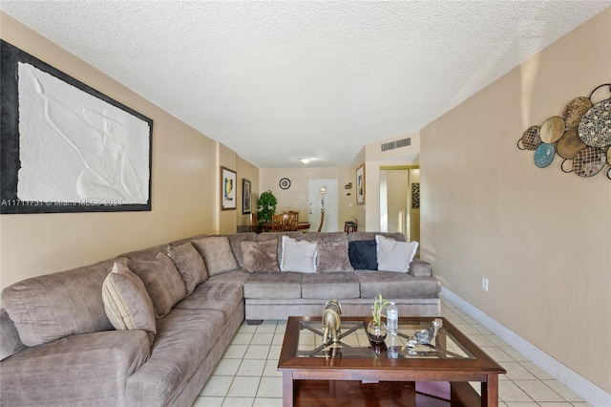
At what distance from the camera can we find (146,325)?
1.45 metres

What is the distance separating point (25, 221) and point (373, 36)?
2.44m

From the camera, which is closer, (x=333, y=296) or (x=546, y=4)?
(x=546, y=4)

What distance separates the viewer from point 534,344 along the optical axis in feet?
6.34

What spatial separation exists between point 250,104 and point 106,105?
128 cm

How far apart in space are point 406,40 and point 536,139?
1289mm

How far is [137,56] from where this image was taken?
1.82 metres

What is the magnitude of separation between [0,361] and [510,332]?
11.1 feet

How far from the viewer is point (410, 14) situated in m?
1.45

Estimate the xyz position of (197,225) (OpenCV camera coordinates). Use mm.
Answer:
(-1553, 322, 3547)

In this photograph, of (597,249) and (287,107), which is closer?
(597,249)

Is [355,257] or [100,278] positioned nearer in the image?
[100,278]

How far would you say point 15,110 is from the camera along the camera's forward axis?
4.61 feet

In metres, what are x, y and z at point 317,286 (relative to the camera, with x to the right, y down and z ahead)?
(0.12, 0.84, 2.52)

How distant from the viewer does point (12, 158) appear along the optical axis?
4.60ft

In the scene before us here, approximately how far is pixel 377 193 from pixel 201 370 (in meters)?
3.84

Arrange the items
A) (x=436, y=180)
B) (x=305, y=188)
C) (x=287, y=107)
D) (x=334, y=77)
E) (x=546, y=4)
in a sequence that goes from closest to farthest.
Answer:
(x=546, y=4) → (x=334, y=77) → (x=287, y=107) → (x=436, y=180) → (x=305, y=188)

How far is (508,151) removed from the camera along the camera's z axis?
7.14ft

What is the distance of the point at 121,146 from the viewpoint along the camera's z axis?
2.14 metres

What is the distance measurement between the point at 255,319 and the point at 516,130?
9.75 ft

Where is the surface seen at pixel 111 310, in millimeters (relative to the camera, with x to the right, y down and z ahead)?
(-1095, 605, 1395)

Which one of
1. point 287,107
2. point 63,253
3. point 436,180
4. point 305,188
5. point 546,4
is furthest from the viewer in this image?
point 305,188

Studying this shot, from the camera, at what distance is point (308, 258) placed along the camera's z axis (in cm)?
288
